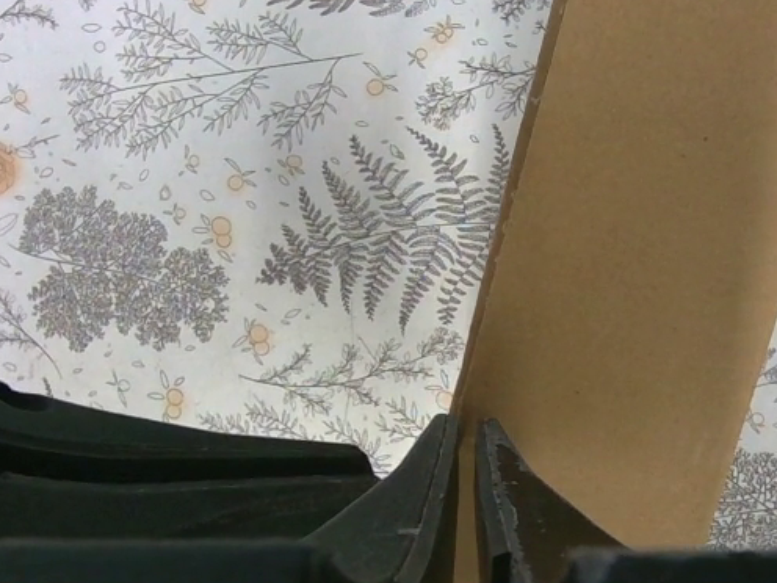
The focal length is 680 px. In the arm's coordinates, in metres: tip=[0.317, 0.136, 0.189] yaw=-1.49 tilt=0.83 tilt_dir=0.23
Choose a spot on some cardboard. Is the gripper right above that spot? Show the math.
Cardboard: at (701, 54)
Spot straight below the gripper: (468, 432)
Offset right in the picture: about 0.050 m
Offset up in the picture: about 0.080 m
Picture right, in the arm's axes = (cos(yaw), sin(yaw)) = (cos(-1.49), sin(-1.49)) = (0.081, -0.997)
Picture up, in the arm's axes = (-sin(yaw), cos(yaw)) = (0.997, 0.081)
Move = offset right * picture right + offset up * picture up = 0.050 * (0.081, -0.997) + 0.080 * (0.997, 0.081) = (0.084, -0.043) m
Goal = tip + move = (0.317, 0.136) + (0.084, -0.043) = (0.401, 0.093) m
Distance to move = sqrt(0.084^2 + (-0.043)^2) = 0.094 m
Lined up (within 0.02 m)? 0.094 >= 0.02, so no
